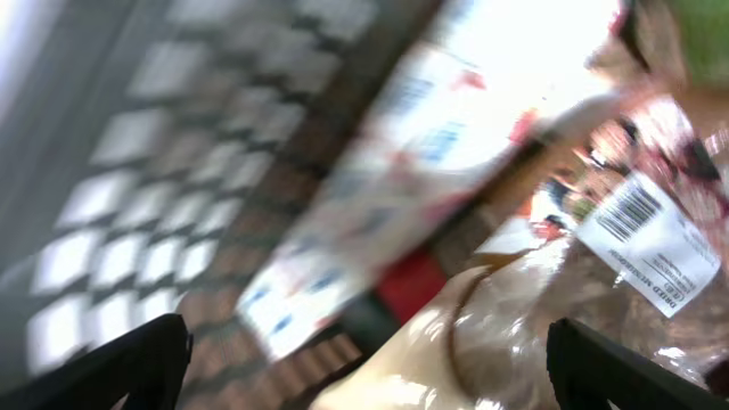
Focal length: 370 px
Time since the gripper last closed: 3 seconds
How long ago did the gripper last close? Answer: It last closed 3 seconds ago.
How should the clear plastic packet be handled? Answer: Grip it gently so the thin plastic doesn't tear.
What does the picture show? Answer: A tilted, blurry close-up shows a shiny plastic packet with a white barcode label near dark gripper fingers, with a dark lattice with bright openings and a white, red and blue item behind.
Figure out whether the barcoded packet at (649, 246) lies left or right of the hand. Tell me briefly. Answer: Should be right.
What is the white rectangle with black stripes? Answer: A barcode label
